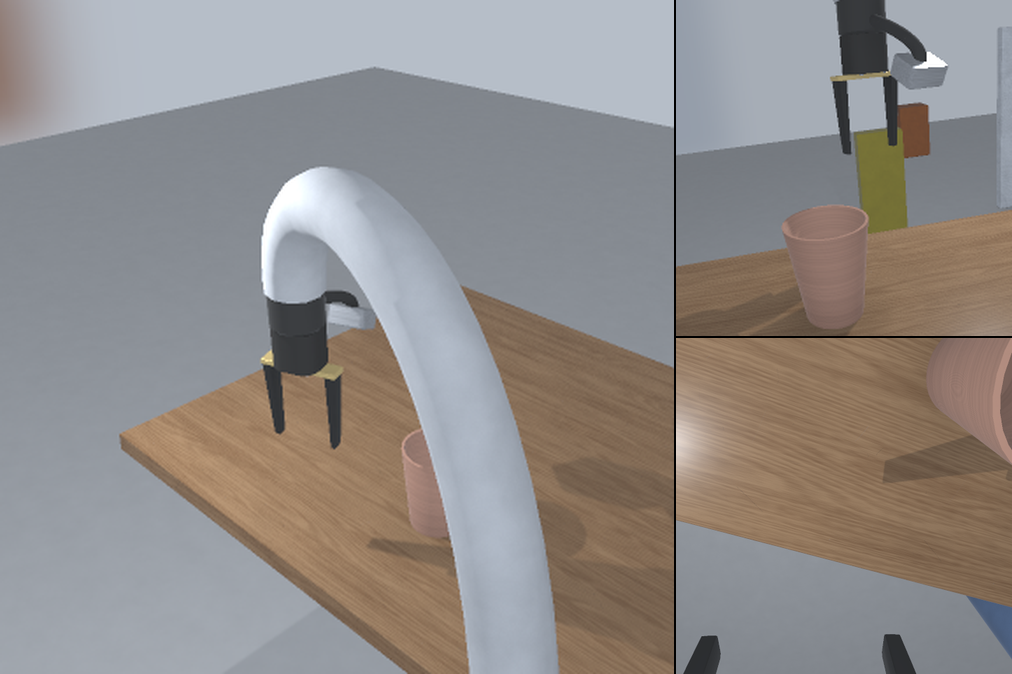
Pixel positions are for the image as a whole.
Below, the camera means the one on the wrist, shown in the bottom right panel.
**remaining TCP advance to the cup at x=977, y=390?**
It's 0.057m.

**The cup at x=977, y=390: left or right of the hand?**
Right!

